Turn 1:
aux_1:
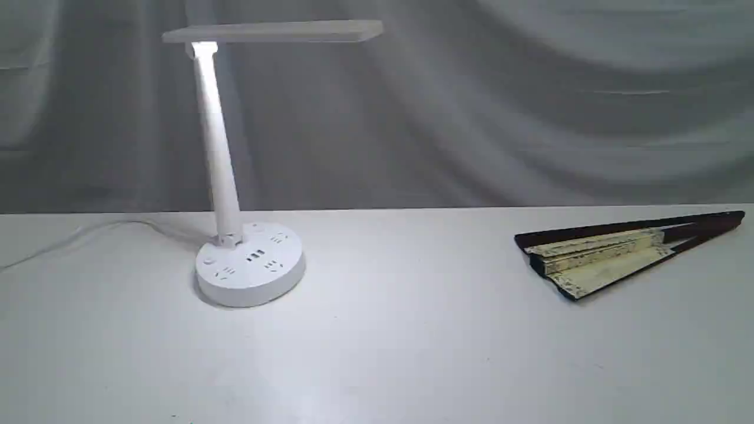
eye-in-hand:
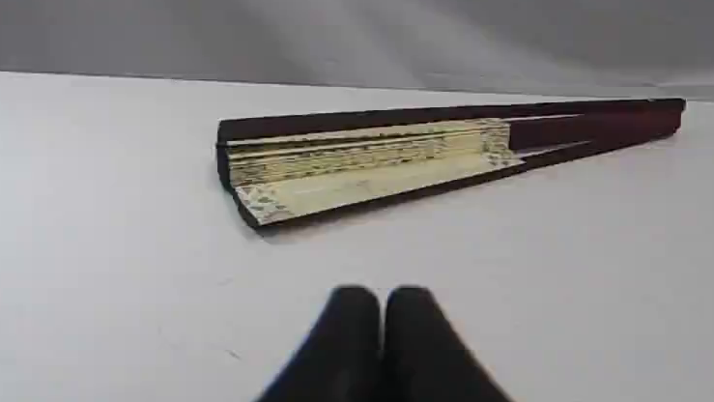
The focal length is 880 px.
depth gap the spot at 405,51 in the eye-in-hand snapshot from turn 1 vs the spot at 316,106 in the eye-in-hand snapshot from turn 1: 0.78m
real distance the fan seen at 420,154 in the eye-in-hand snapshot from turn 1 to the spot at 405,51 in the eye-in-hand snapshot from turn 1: 0.89m
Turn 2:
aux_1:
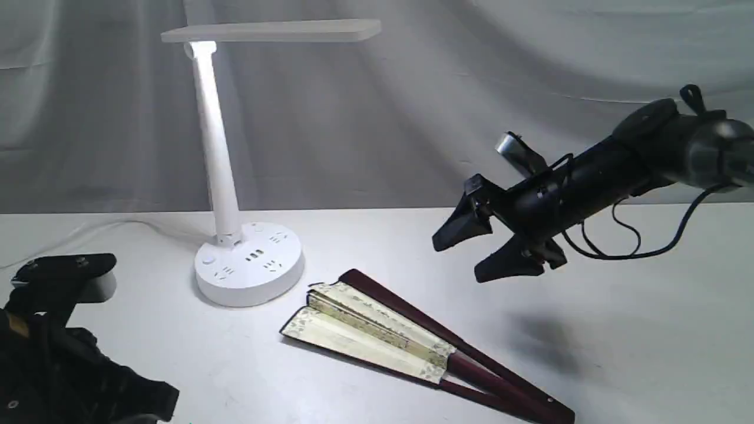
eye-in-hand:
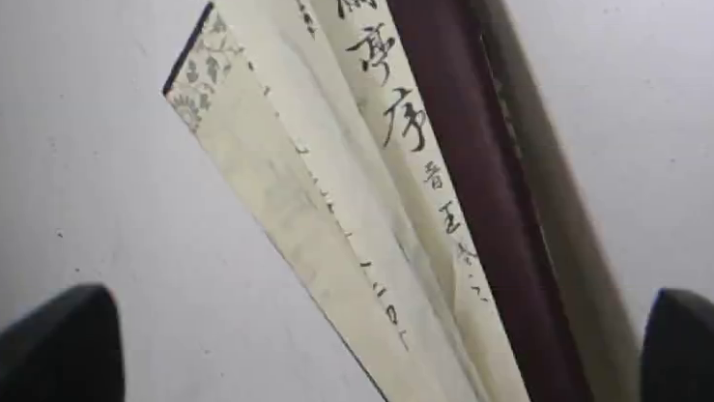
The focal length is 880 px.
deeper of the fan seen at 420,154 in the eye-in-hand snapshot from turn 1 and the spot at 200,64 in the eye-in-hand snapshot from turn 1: the spot at 200,64 in the eye-in-hand snapshot from turn 1
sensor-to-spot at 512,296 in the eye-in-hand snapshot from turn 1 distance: 0.47m
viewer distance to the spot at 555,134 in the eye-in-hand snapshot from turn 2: 0.21m
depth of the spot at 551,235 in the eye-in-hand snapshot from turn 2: 0.22m
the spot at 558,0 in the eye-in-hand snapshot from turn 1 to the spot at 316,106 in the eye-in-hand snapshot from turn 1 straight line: 0.84m
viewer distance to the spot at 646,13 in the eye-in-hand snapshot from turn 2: 0.19m
